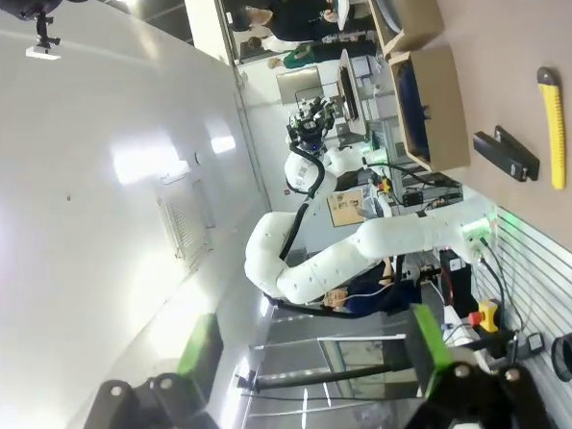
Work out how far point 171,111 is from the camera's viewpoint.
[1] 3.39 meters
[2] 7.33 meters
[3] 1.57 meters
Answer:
[1] 3.39 meters
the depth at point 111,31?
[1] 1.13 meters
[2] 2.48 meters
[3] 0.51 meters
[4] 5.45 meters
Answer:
[2] 2.48 meters
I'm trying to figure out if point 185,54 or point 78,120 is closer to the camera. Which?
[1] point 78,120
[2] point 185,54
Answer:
[1] point 78,120
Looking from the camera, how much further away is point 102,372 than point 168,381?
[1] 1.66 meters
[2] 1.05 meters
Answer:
[1] 1.66 meters
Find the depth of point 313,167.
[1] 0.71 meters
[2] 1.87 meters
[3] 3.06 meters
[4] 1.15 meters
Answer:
[4] 1.15 meters
